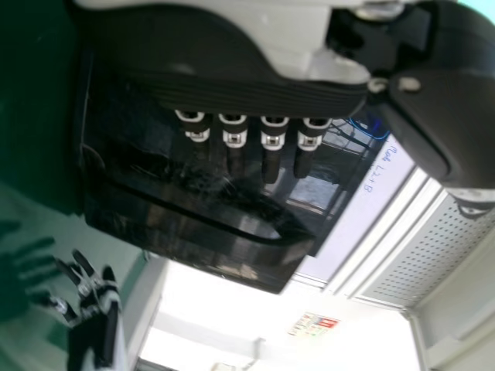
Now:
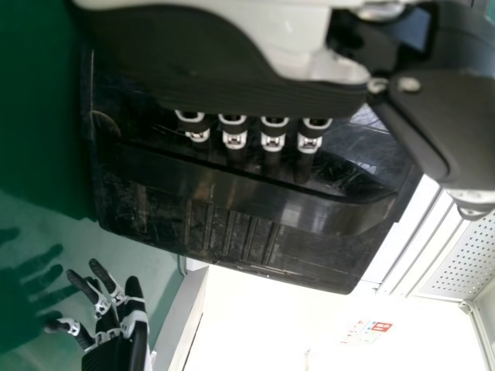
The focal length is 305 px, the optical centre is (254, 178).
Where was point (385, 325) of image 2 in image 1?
[331, 322]
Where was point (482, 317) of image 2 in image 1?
[421, 324]
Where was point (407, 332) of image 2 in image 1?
[350, 330]
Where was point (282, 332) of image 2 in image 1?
[234, 319]
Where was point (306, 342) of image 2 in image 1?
[256, 330]
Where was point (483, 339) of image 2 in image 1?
[420, 344]
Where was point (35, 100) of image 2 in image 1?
[40, 129]
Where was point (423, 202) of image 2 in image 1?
[370, 216]
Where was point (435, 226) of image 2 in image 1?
[380, 237]
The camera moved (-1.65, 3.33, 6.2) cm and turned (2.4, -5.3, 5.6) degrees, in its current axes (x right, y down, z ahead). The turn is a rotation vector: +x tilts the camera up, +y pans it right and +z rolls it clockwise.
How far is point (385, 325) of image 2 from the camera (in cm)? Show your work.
Same point in image 1: (331, 322)
Lens distortion: too large to triangulate
Estimated depth ≈ 76.8 cm
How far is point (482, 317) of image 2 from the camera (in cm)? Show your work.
Same point in image 1: (421, 324)
Lens distortion: too large to triangulate
Estimated depth ≈ 61.6 cm
